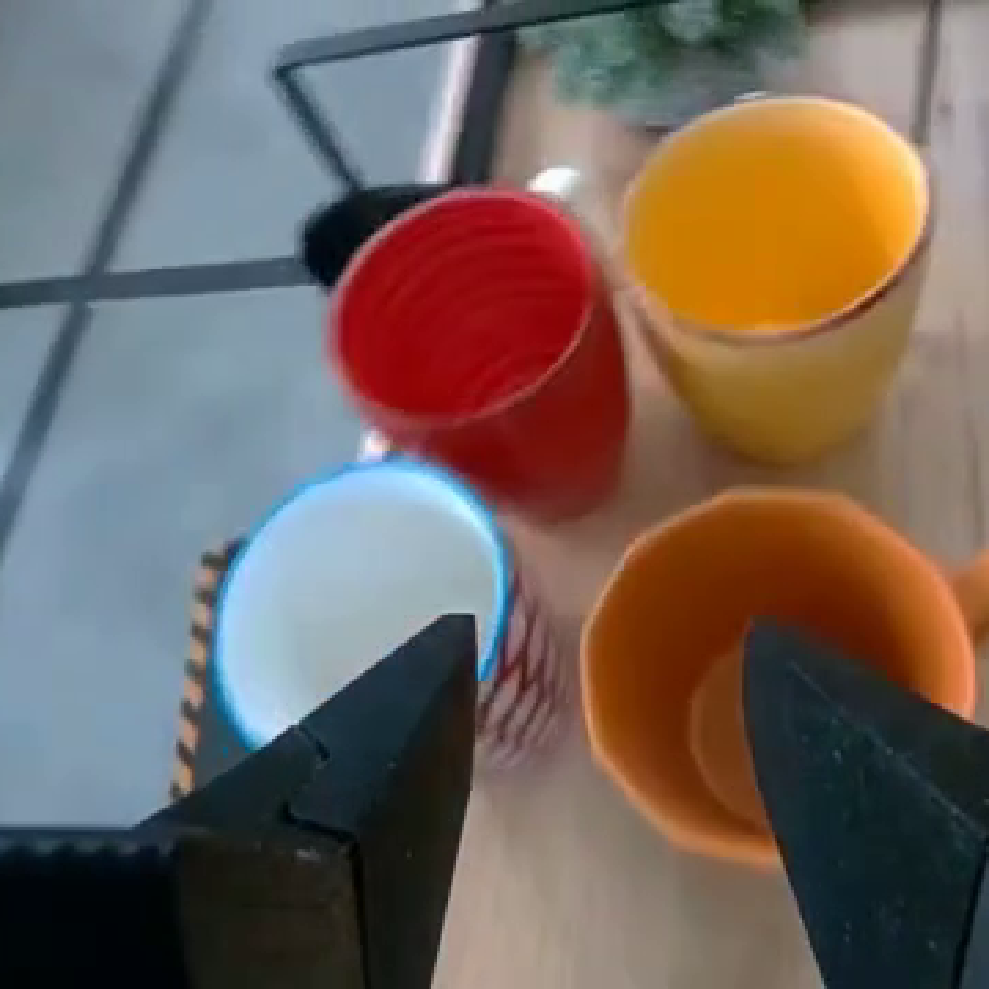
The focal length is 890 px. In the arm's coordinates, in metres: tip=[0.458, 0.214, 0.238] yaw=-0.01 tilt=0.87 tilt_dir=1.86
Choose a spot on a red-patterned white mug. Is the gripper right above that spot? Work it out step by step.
Red-patterned white mug: at (374, 553)
Spot straight below the gripper: (797, 851)
Offset right in the picture ≈ -0.086 m
Offset up in the picture ≈ 0.060 m
Picture right, in the arm's axes = (cos(yaw), sin(yaw)) = (cos(-0.01), sin(-0.01)) = (1.000, -0.010)
Picture up, in the arm's axes = (-sin(yaw), cos(yaw)) = (0.010, 1.000)
Move = offset right * picture right + offset up * picture up = -0.086 * (1.000, -0.010) + 0.060 * (0.010, 1.000) = (-0.085, 0.061) m
Goal = tip + move = (0.458, 0.214) + (-0.085, 0.061) = (0.373, 0.275) m
Distance to move = sqrt((-0.085)^2 + 0.061^2) = 0.105 m
Lined up (within 0.02 m)? 0.105 >= 0.02, so no
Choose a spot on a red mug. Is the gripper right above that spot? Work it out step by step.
Red mug: at (471, 317)
Spot straight below the gripper: (797, 851)
Offset right in the picture ≈ -0.077 m
Offset up in the picture ≈ 0.158 m
Picture right, in the arm's axes = (cos(yaw), sin(yaw)) = (cos(-0.01), sin(-0.01)) = (1.000, -0.010)
Picture up, in the arm's axes = (-sin(yaw), cos(yaw)) = (0.010, 1.000)
Move = offset right * picture right + offset up * picture up = -0.077 * (1.000, -0.010) + 0.158 * (0.010, 1.000) = (-0.075, 0.159) m
Goal = tip + move = (0.458, 0.214) + (-0.075, 0.159) = (0.383, 0.373) m
Distance to move = sqrt((-0.075)^2 + 0.159^2) = 0.176 m
Lined up (within 0.02 m)? 0.176 >= 0.02, so no
